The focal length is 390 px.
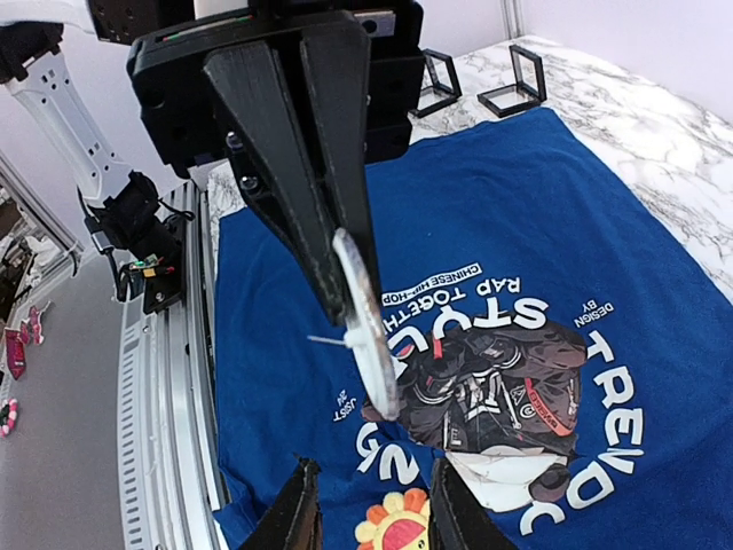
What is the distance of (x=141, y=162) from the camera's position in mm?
621

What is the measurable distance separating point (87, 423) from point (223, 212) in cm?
34.5

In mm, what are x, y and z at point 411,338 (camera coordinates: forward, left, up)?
(312, -35, -53)

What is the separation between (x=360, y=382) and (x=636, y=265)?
0.255 m

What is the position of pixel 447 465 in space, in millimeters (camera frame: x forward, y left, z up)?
(85, -19, -46)

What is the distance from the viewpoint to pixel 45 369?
0.471 metres

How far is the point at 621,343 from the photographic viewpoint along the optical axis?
250mm

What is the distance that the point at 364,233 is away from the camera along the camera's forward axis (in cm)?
8.9

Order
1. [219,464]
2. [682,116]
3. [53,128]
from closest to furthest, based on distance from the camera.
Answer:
1. [219,464]
2. [53,128]
3. [682,116]

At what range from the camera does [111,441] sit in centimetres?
34.9

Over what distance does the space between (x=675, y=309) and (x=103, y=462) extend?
58.0 centimetres

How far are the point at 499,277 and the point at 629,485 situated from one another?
0.648 ft

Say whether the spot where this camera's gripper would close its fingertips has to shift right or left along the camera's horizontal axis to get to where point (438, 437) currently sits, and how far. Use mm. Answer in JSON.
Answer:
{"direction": "right", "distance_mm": 48}

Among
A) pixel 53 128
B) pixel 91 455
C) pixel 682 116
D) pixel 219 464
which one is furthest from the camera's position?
pixel 682 116

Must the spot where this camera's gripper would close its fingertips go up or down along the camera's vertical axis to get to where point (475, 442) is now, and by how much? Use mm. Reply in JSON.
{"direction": "down", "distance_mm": 64}

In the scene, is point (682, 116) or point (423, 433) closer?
point (423, 433)

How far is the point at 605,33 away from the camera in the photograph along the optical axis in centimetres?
49.1

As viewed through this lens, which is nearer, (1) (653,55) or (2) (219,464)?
(2) (219,464)

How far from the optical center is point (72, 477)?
0.328 meters

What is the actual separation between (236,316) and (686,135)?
23.10 inches

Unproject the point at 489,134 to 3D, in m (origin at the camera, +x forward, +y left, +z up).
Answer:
(0.457, -0.153, 0.175)

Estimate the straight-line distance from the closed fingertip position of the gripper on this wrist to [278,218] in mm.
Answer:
81

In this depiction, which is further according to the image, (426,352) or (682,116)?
(682,116)

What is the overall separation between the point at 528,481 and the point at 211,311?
1.237 ft

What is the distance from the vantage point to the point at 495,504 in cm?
19.7

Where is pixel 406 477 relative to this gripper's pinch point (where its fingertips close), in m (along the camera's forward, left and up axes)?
(0.138, -0.024, -0.081)

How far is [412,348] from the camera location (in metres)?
0.306
